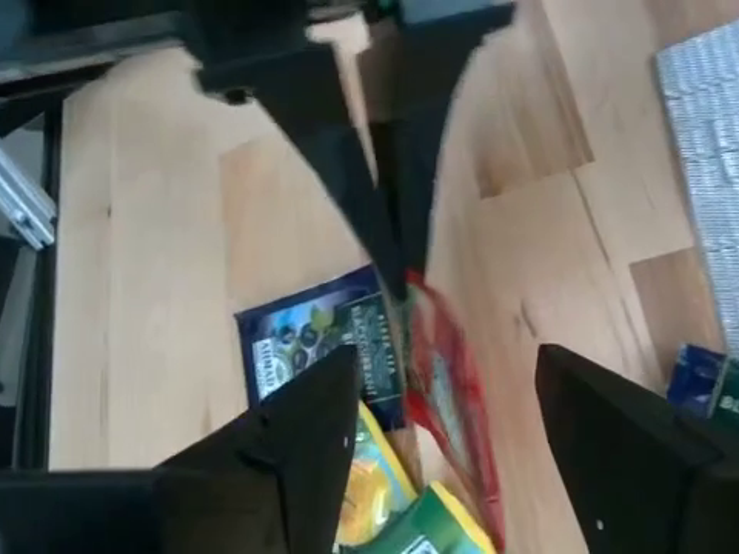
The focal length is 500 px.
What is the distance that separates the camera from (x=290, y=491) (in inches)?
2.45

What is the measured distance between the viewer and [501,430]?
6.58 inches

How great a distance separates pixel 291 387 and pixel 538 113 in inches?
5.87

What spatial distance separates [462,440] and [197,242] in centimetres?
16.9

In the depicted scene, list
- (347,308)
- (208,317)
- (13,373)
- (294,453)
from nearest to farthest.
(294,453), (347,308), (208,317), (13,373)

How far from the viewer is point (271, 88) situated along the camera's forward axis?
0.110 meters

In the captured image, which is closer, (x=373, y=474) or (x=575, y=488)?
(x=575, y=488)

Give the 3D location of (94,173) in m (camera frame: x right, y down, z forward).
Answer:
(-0.171, -0.065, 0.324)

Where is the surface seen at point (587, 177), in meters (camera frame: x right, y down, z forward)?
(0.077, -0.035, 0.169)

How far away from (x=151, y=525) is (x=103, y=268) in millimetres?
299

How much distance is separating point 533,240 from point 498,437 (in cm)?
7.0

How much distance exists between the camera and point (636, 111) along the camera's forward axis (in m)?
0.164

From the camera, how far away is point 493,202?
7.28 inches

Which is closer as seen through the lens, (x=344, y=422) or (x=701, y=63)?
(x=344, y=422)

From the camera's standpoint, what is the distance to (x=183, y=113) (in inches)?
11.46

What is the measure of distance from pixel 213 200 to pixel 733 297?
0.231 meters

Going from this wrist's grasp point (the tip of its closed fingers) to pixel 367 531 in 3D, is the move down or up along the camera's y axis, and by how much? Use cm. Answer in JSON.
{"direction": "down", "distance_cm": 7.5}

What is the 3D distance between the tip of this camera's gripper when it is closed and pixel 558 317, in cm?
7.3

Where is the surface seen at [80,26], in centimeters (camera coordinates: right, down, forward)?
(-5.5, -4.8, 9.9)

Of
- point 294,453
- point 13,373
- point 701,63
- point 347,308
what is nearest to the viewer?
point 294,453

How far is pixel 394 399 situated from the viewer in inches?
7.43

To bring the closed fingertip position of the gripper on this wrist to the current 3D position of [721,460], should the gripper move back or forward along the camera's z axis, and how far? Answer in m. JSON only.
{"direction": "back", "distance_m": 0.053}

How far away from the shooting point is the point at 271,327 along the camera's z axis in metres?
0.226

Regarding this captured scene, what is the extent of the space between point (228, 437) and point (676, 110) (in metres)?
0.171

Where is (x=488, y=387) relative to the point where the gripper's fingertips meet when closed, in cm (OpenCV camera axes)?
(2.3, 2.0, 6.5)

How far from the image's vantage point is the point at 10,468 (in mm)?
305

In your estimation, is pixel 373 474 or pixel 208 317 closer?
pixel 373 474
